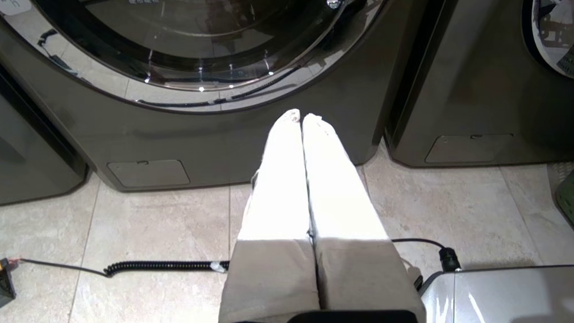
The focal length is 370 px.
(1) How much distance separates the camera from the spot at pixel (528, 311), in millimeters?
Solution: Approx. 533 mm
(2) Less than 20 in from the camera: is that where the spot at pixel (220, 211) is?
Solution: No
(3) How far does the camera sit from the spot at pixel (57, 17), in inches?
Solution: Approx. 18.8 in
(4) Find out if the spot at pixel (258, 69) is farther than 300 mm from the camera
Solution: Yes
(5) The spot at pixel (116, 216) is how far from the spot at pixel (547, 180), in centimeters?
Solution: Approx. 103.4 cm
